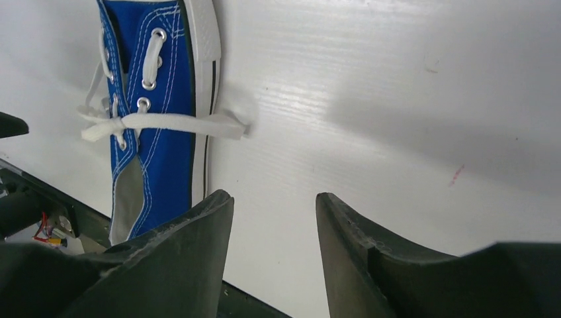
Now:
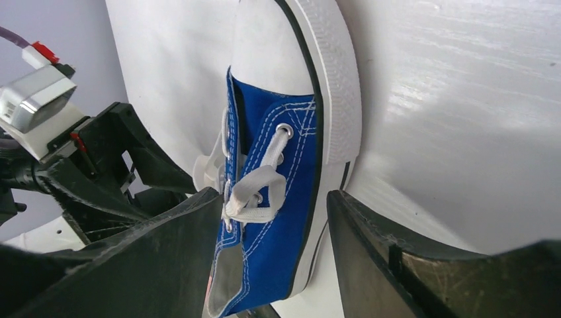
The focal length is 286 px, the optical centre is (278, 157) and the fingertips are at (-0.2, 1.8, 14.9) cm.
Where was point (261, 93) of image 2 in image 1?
[133, 5]
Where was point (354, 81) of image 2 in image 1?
out of view
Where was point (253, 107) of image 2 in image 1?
[127, 21]
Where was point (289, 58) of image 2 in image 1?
out of view
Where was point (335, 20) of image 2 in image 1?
out of view
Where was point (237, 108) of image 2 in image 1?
[112, 26]
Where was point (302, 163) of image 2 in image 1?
[178, 63]
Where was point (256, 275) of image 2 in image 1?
[156, 181]
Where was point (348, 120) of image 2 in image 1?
[207, 22]
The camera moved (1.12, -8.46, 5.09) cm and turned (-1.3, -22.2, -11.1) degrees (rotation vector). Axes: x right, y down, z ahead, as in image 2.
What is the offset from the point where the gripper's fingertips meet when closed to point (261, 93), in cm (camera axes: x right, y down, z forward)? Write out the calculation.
In image 1: (133, 5)
Lens distortion: small
Corrected for the turn = (133, 5) rotated by (1.3, 22.2, 11.1) degrees = (282, -2)
Shift in y = -2 − 93 = -95 px
Pixels from centre = -2 − 157 = -159 px
Depth = (focal length × move down − pixels from centre × move ahead) / shift = (286 × (-8.46) − (-159) × 5.09) / (-95) = (-2419.56 − (-809.31)) / (-95) = -1610.25 / (-95) = 16.9 cm
Right of the camera = (x − centre x) × depth / focal length = (261 − 278) × 16.9 / 286 = -1.0 cm
Down from the camera = (y − centre y) × depth / focal length = (93 − 157) × 16.9 / 286 = -3.8 cm
Offset = (right, down, depth) − fingertips = (-1.0, -3.8, 16.9) − (-0.2, 1.8, 14.9) = (-0.8, -5.6, 2.0) cm
If I closed now, would that point be between the fingertips? no
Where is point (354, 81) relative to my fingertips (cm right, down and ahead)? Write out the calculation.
In image 1: out of view, so can't triangulate
Depth by eye ≈ 15.1 cm
Right of the camera = (x − centre x) × depth / focal length = (354 − 278) × 15.1 / 286 = 4.0 cm
Down from the camera = (y − centre y) × depth / focal length = (81 − 157) × 15.1 / 286 = -4.0 cm
Offset = (right, down, depth) − fingertips = (4.0, -4.0, 15.1) − (-0.2, 1.8, 14.9) = (4.2, -5.8, 0.2) cm
If I closed now, would that point be between the fingertips? no
